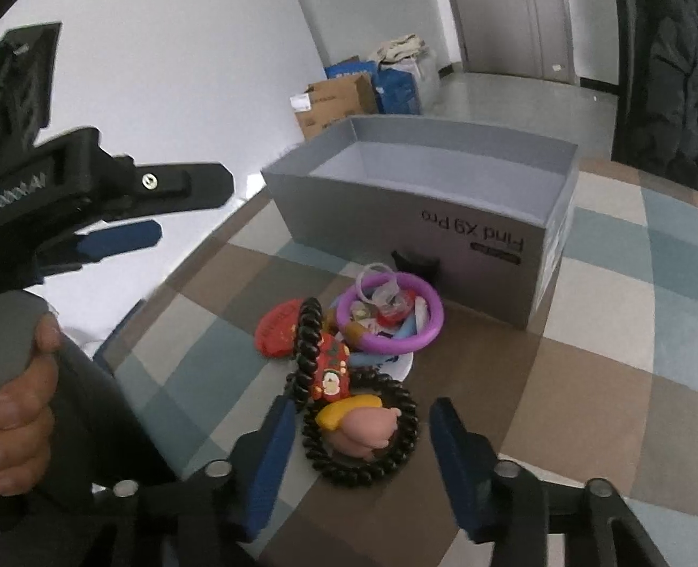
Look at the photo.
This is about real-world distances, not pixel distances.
[request] What is the distance between the spot at pixel 181,231 and the spot at pixel 196,278, measured point to point?
[reply] About 86.4 cm, straight-line.
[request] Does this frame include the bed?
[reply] Nope
[request] Locate the grey box and estimate the distance from the camera (centimeters).
[reply] 425,215, 14.3 cm
